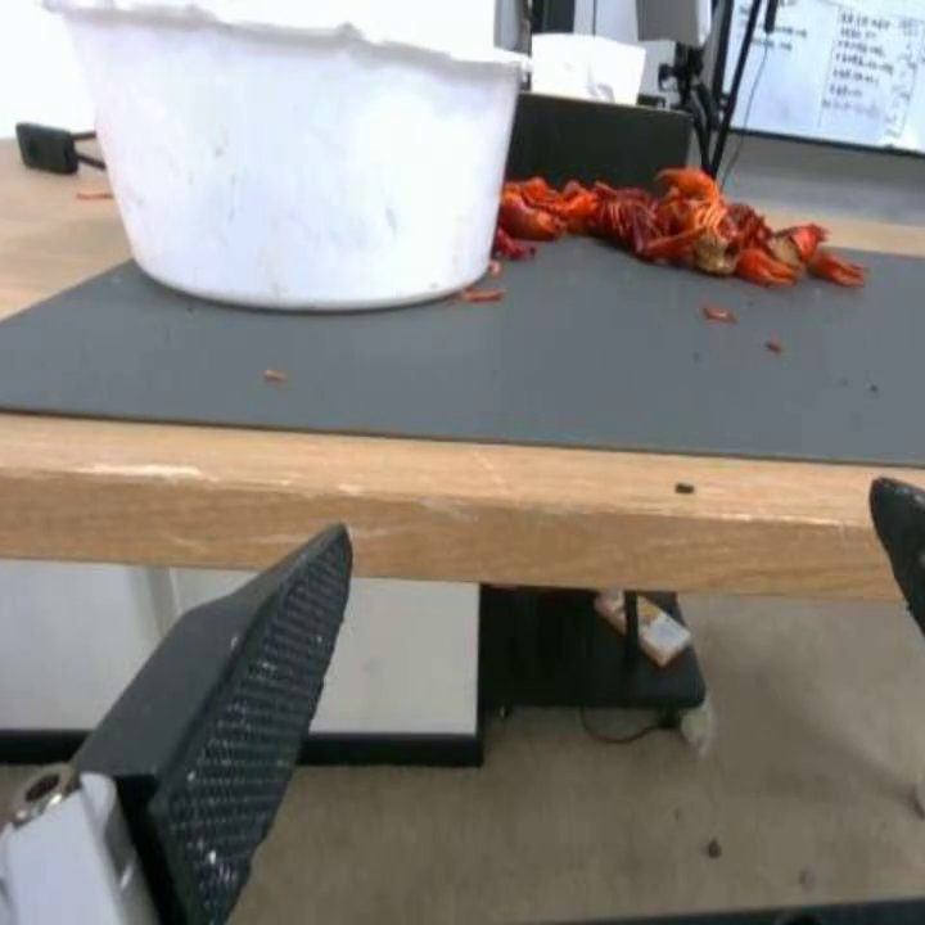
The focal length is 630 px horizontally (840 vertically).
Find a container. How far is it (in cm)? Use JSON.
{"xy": [305, 158], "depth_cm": 25.1}
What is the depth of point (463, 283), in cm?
32.6
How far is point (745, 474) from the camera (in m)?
0.205
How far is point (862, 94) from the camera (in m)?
2.403
